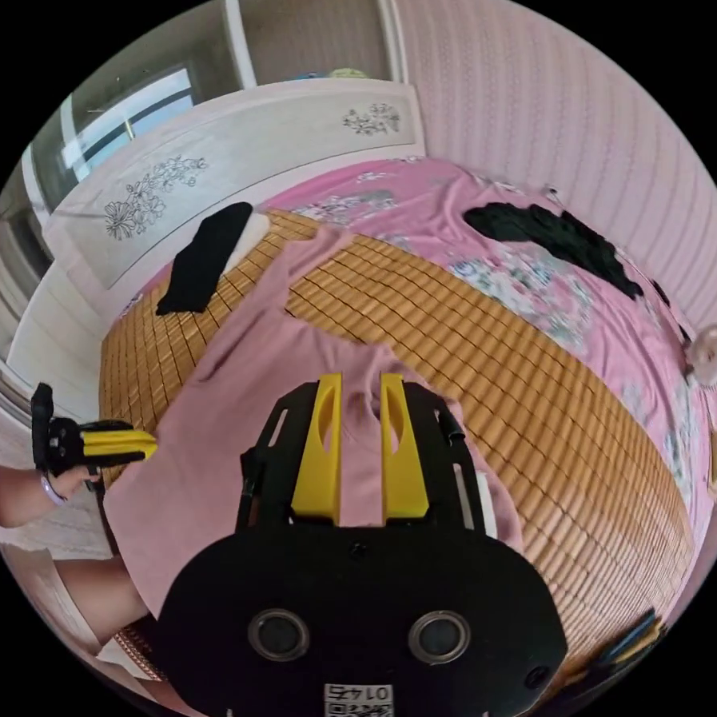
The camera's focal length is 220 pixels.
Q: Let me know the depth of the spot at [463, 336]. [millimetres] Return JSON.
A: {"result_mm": 385}
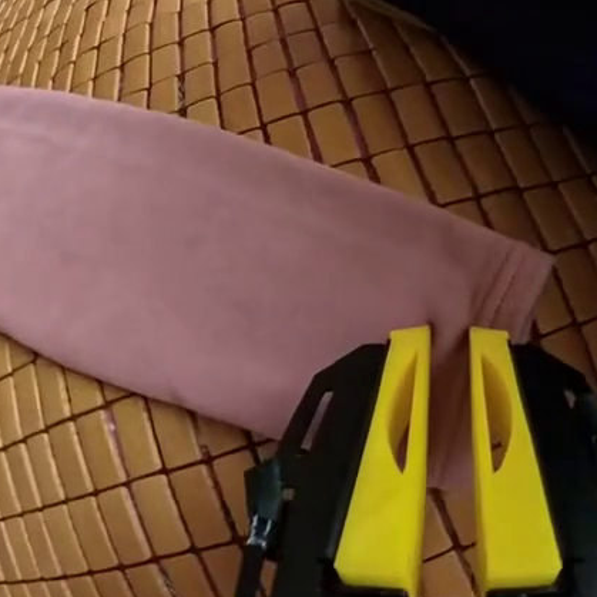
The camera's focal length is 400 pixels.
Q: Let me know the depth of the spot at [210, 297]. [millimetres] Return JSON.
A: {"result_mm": 242}
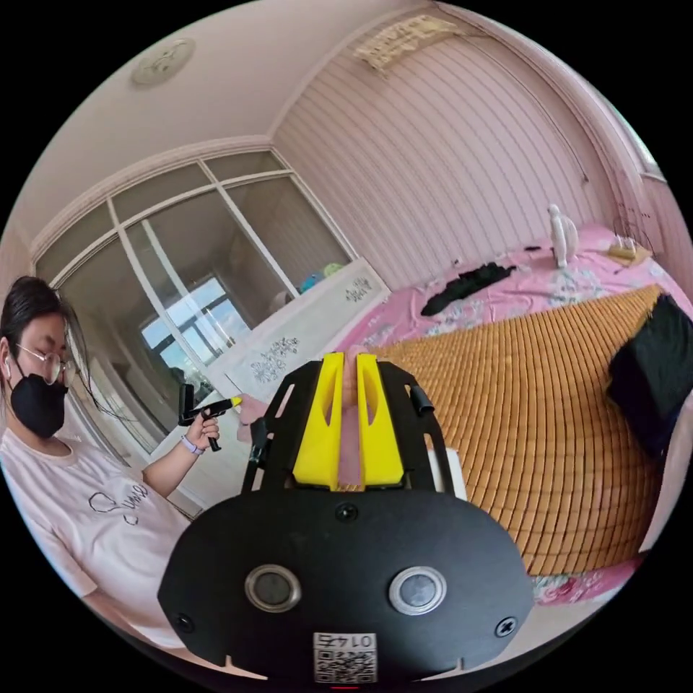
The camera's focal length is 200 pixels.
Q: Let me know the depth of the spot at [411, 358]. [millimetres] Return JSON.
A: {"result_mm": 1094}
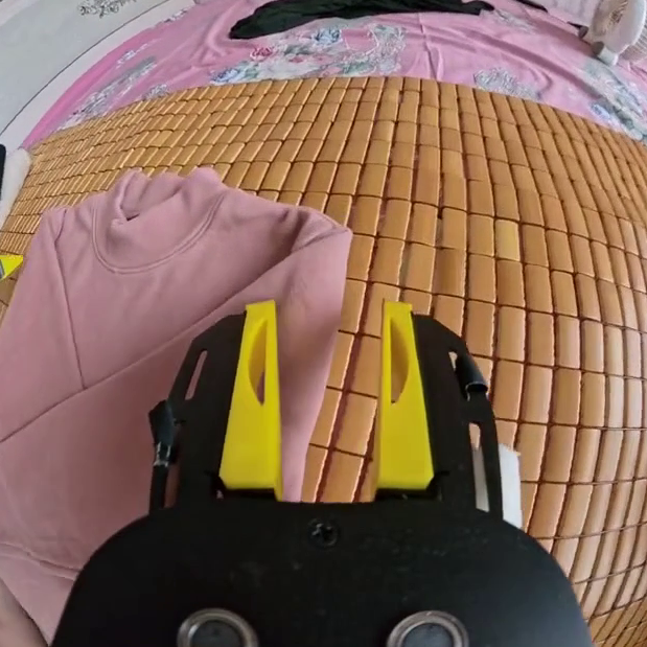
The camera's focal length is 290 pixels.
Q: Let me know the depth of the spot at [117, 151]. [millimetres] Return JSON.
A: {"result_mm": 399}
